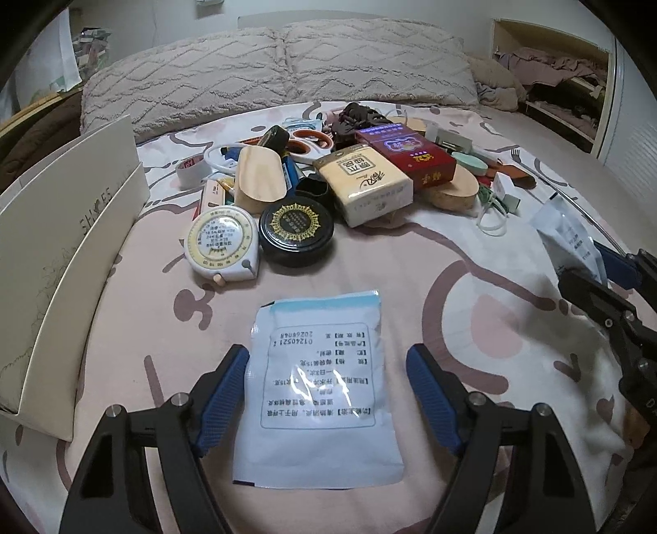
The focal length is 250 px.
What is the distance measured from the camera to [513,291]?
0.456ft

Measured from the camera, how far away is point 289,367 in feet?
0.350

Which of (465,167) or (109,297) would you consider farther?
(465,167)

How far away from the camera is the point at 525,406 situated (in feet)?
0.295

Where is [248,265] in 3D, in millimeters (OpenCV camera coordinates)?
(-47, -10, 148)

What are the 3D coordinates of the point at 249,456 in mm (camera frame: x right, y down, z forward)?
(-33, 75, 87)

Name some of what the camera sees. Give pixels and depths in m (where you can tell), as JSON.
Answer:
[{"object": "red box", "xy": [405, 154], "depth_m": 0.182}, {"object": "round tape measure", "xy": [224, 245], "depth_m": 0.150}, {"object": "black tin", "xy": [296, 226], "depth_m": 0.156}, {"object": "cream box", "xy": [364, 185], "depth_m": 0.161}, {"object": "white shoe box", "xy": [62, 255]}]

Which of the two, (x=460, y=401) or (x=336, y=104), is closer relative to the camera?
(x=460, y=401)

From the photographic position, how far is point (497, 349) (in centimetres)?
11.3

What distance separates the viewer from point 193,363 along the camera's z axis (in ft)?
0.385

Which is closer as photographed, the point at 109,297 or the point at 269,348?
the point at 269,348

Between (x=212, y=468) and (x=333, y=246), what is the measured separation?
0.493ft

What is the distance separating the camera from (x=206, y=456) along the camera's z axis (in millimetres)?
87

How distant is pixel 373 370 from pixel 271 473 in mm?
64

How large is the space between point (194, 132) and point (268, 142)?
0.269m

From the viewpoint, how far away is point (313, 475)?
8.2 cm

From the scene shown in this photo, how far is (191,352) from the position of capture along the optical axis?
0.122 metres

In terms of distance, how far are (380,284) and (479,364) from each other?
74mm
